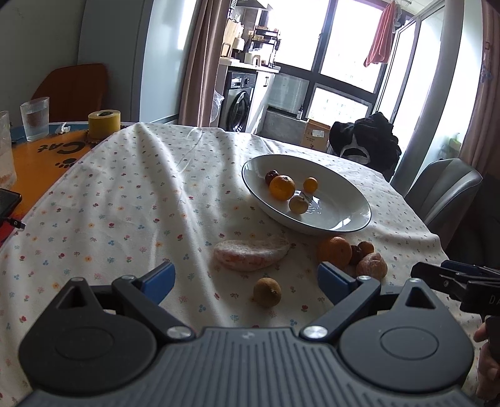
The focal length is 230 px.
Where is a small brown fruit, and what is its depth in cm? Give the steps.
Position in the image: (266, 289)
Endpoints: (253, 292), (281, 292)
Apparent size = 281 − 253 = 28 px
Actual size ≈ 2.5 cm
Depth = focal length × actual size / apparent size = 230 × 2.5 / 28 = 20.5 cm
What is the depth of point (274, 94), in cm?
274.1
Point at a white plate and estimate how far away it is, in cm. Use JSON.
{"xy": [337, 208], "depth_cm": 36.1}
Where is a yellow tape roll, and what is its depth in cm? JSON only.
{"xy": [103, 122], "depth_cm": 40.8}
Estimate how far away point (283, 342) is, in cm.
5.5
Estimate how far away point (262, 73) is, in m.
2.051
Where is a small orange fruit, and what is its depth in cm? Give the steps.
Position in the image: (282, 187)
Endpoints: (273, 196), (291, 178)
Apparent size = √((291 − 273)² + (196 − 178)²) = 25 px
Actual size ≈ 3.8 cm
Depth = focal length × actual size / apparent size = 230 × 3.8 / 25 = 35.0 cm
